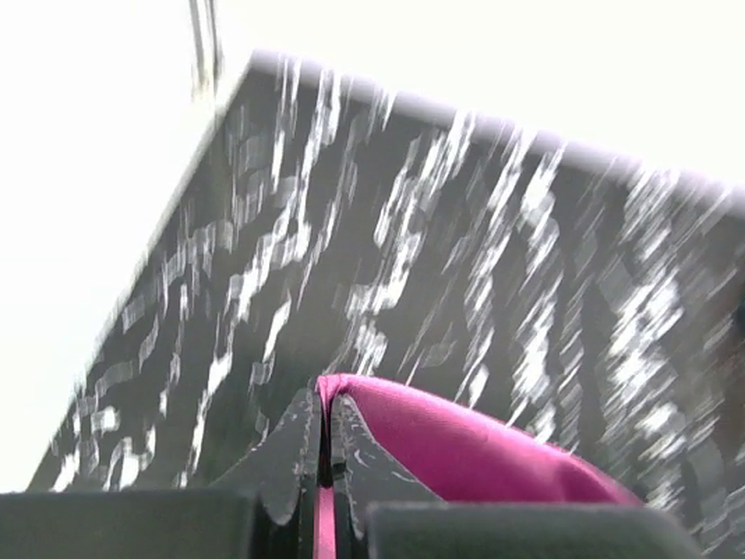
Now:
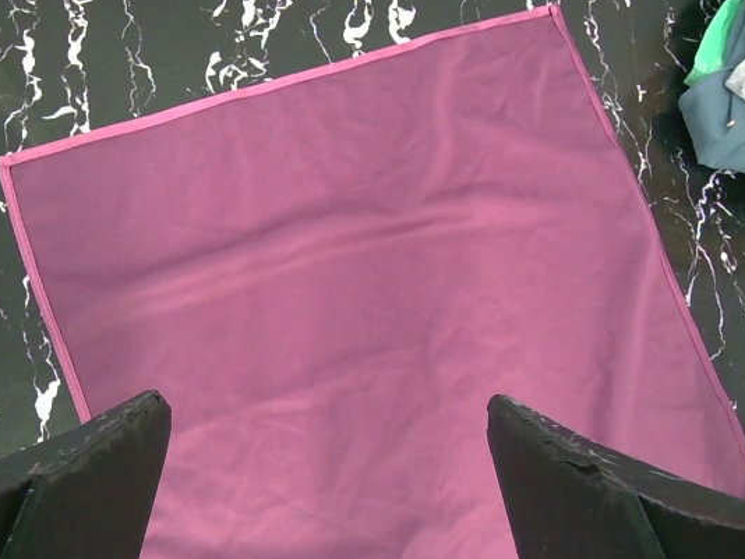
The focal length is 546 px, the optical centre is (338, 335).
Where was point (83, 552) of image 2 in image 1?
on the gripper
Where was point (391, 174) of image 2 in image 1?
[515, 283]
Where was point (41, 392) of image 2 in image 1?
[217, 361]
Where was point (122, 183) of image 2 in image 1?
[317, 238]
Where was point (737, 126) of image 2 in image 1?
out of view
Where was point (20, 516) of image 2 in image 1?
on the gripper
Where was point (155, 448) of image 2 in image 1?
on the gripper
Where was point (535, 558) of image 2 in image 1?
on the gripper
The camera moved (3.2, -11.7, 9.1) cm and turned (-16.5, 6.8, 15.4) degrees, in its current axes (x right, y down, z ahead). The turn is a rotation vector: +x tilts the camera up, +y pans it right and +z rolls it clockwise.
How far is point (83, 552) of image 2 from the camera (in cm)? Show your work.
Match in image 1: it moves with the camera, so can't triangulate
Depth by eye ≈ 9.6 cm
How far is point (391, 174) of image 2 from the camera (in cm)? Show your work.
Match in image 1: (515, 283)
Lens distortion: small
Without the rotation = (515, 283) rotated by (16.5, -6.8, -15.4) degrees = (415, 81)
Disparity in y = 81 − 174 = -93 px
Pixels from centre = 81 − 335 = -254 px
Depth = (focal length × move down − pixels from centre × move ahead) ÷ disparity = (546 × (-11.7) − (-254) × 9.1) ÷ (-93) = (-6388.2 − (-2311.4)) ÷ (-93) = -4076.8 ÷ (-93) = 43.8 cm
